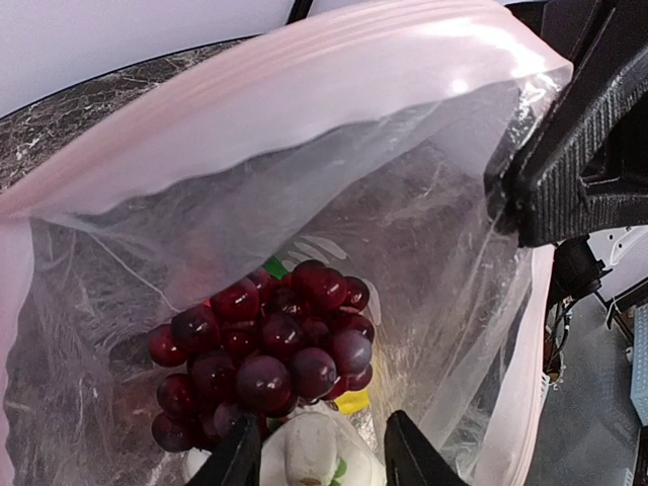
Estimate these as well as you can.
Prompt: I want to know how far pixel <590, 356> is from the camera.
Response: 19.2 in

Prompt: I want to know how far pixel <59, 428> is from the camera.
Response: 8.3 in

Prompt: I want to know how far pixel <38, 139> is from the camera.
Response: 13.4 in

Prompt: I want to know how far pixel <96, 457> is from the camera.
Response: 8.4 in

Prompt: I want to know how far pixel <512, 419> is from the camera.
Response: 2.8 in

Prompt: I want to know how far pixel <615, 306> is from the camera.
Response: 22.8 in

